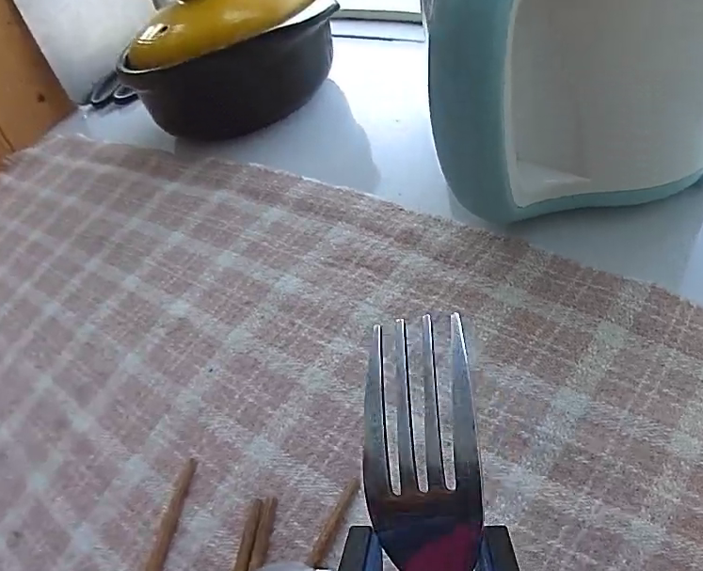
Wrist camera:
1. Which one is less deep in the scene, pixel [391, 309] or pixel [265, 143]?
Pixel [391, 309]
2. Measure the straight-line distance from pixel [265, 143] to pixel [391, 309].
19.2 centimeters
3. How far is pixel [635, 100] away from pixel [99, 534]?
29.7 centimeters
4. how far apart pixel [537, 518] and pixel [57, 108]
61.2 centimeters
5. Pixel [57, 108] and pixel [635, 100]: which is further from the camera?
Pixel [57, 108]
